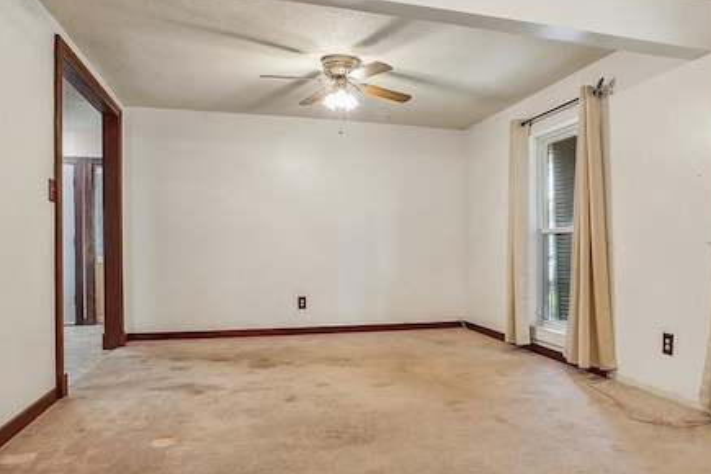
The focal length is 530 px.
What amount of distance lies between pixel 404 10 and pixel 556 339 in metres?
2.91

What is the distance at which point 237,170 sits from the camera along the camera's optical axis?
5.59 metres

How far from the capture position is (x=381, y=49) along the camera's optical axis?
3581 millimetres

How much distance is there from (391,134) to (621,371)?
351cm

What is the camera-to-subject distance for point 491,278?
533 cm

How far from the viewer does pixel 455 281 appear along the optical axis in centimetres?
596

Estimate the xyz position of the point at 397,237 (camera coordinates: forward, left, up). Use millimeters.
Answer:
(5879, -492, -12)

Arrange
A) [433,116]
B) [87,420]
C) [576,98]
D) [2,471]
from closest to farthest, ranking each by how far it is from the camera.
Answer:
[2,471]
[87,420]
[576,98]
[433,116]

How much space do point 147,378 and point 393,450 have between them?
2.21m

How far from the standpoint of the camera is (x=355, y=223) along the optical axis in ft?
19.0

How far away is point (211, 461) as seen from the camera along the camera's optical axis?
91.5 inches

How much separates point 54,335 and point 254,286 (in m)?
2.41

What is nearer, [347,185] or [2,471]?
[2,471]

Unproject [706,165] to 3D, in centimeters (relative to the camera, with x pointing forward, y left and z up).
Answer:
(273, -195, 40)

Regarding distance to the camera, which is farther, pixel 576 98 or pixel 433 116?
pixel 433 116

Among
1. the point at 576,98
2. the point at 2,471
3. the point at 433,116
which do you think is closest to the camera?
the point at 2,471

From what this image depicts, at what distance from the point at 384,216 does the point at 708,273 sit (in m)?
3.57

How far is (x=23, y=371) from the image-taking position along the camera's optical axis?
2.90 meters

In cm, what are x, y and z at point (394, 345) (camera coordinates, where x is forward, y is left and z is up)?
(489, -38, -101)

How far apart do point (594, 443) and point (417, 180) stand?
395 centimetres

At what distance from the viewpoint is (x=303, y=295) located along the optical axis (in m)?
5.67

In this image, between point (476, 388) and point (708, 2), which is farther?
point (476, 388)

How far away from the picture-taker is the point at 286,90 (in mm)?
4644
